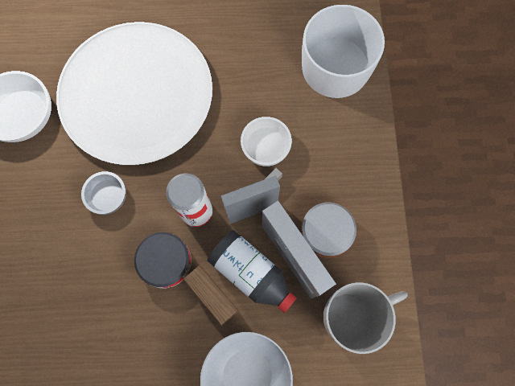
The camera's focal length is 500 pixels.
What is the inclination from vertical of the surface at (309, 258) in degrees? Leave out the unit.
90

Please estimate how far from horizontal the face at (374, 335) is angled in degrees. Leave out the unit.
84

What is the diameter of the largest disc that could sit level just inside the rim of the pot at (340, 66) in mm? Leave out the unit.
123

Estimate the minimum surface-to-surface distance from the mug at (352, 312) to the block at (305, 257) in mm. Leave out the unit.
9

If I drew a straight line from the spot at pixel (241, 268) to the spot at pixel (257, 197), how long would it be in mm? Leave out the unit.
111

